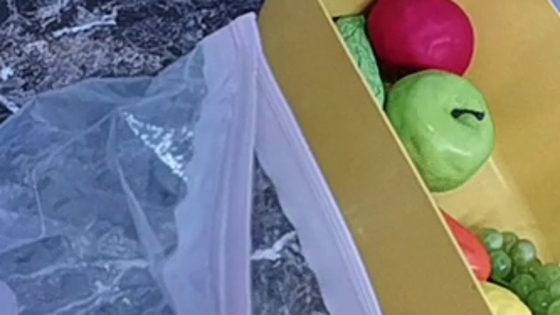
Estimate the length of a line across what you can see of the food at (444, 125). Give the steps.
True size ≈ 7.1 cm
Opposite edges: (416, 74), (472, 174)
Size in pixels = sqrt((472 - 416)^2 + (174 - 74)^2) = 115 px
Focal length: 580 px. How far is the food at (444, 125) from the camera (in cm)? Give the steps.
Distance from the camera = focal length * true size / size in pixels = 580 * 7.1 / 115 = 35.8 cm
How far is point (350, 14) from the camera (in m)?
0.409
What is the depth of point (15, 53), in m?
0.320
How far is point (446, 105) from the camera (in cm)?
33.5
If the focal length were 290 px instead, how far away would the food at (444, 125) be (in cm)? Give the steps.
Distance from the camera = focal length * true size / size in pixels = 290 * 7.1 / 115 = 17.9 cm
